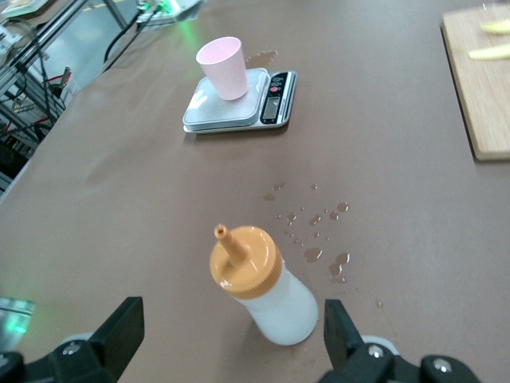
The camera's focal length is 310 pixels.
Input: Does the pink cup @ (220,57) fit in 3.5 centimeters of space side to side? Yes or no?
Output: no
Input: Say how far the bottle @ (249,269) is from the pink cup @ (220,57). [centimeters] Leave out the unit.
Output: 41.1
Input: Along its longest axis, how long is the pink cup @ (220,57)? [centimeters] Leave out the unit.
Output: 10.1
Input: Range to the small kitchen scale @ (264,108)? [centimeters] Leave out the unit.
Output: 54.2
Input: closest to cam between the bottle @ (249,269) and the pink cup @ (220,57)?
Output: bottle
